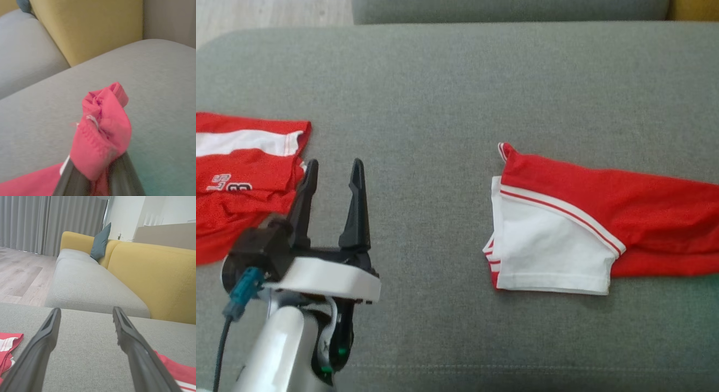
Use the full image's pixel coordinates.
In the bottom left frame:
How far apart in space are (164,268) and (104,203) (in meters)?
3.330

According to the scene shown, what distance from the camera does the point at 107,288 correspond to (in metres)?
0.783

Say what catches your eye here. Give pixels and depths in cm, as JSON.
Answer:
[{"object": "yellow-backed sofa", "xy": [167, 278], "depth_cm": 73.8}]

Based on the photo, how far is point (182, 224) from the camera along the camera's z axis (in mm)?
1112

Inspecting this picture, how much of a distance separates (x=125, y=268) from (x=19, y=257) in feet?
7.467

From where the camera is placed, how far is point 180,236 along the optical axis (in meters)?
1.114

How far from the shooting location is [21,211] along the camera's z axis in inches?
117.44

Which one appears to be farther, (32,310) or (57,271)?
(57,271)

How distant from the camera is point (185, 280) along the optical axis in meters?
0.658

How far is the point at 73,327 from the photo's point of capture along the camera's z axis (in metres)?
0.355

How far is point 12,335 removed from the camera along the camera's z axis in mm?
261

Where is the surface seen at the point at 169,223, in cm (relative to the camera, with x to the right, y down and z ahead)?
(83.2, -82.3, 162.4)

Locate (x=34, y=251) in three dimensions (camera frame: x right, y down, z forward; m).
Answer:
(-1.655, -1.107, 3.365)

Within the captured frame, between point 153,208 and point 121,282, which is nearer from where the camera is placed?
point 121,282

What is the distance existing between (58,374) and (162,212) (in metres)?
2.142

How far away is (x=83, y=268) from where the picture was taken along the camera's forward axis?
114.5 centimetres

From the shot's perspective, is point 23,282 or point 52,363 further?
point 23,282

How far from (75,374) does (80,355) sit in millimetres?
47
